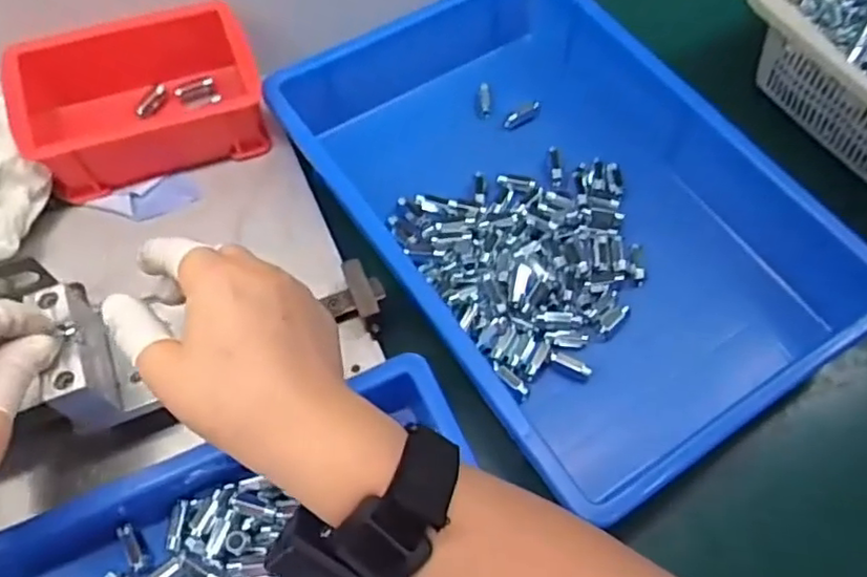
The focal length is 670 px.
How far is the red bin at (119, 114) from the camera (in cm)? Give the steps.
Endpoints: (11, 133), (259, 74)
Real span ≈ 17.3 cm
Span in the image = √((259 - 11)² + (133 - 74)²) = 255 px
Depth = focal length × real span / span in the image = 670 × 17.3 / 255 = 45.5 cm
